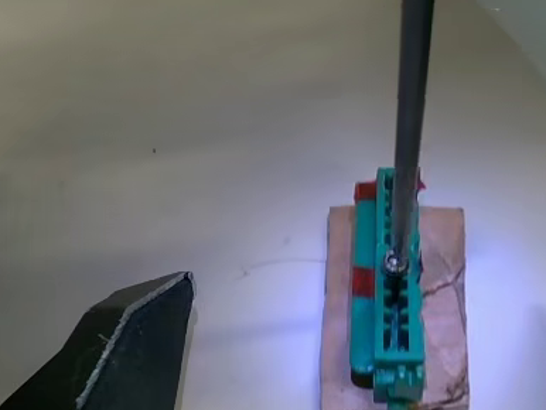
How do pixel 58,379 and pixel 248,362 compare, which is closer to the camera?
pixel 58,379

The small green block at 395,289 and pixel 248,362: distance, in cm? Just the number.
3.2

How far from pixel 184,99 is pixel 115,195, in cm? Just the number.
3.8

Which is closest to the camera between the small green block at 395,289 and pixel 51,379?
pixel 51,379

